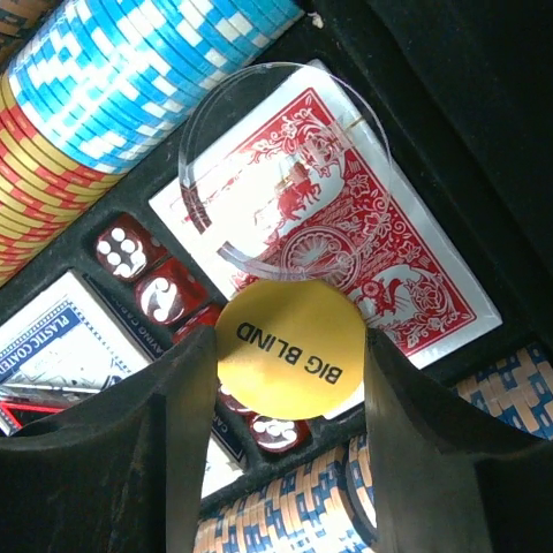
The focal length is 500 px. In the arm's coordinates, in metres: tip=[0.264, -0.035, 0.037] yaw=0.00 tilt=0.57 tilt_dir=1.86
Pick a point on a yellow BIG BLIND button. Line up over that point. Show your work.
Yellow BIG BLIND button: pixel (292, 341)
Where the gripper would land: (292, 335)
Error right in the picture ≈ 0.000 m
Error up in the picture ≈ -0.002 m
Picture right, in the arm's axes = (cos(yaw), sin(yaw)) = (cos(0.00), sin(0.00)) = (1.000, 0.000)
Picture up, in the arm's axes = (-sin(yaw), cos(yaw)) = (0.000, 1.000)
Move = error right · picture right + error up · picture up = 0.000 · (1.000, 0.000) + (-0.002) · (0.000, 1.000) = (0.000, -0.002) m
Target = tip + move = (0.264, -0.035) + (0.000, -0.002) = (0.264, -0.037) m
Distance to move = √(0.000² + (-0.002)²) = 0.002 m
Lined up to begin with (within 0.02 m)? 0.002 < 0.02, so yes
